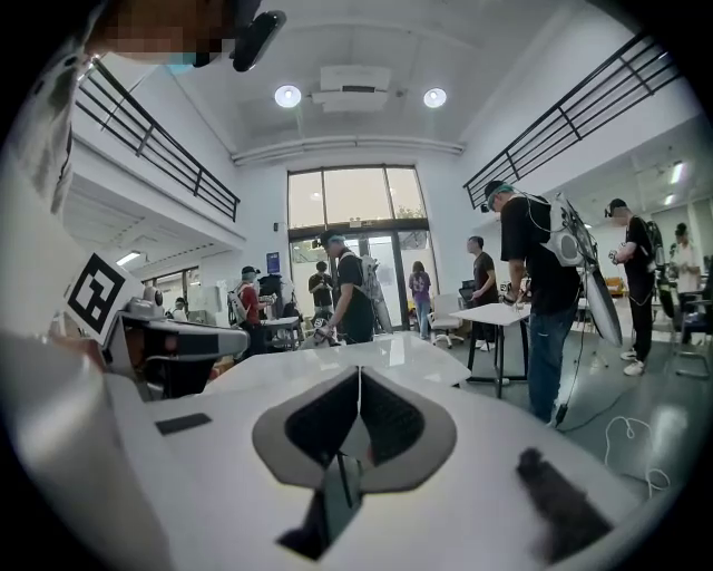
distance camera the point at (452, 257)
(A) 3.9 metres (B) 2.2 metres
(A) 3.9 metres
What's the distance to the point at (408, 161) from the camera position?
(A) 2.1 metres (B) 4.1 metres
(B) 4.1 metres
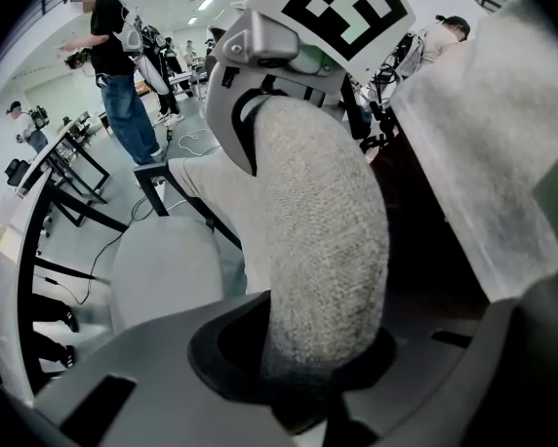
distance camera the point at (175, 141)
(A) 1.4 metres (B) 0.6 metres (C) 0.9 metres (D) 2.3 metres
(A) 1.4 metres
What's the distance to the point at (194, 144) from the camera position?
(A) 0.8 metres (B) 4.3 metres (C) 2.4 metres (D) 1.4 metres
(D) 1.4 metres
